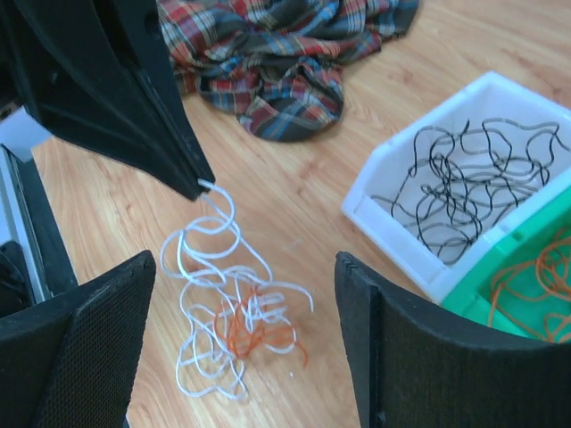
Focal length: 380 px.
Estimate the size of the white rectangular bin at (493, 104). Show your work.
True span ~ 18.6 cm
Edge pixels: (380, 248), (552, 102)
Span in pixels = sqrt((552 - 380)**2 + (248 - 102)**2) = 226 px
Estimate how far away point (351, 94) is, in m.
0.485
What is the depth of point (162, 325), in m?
0.371
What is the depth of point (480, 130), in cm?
36.1
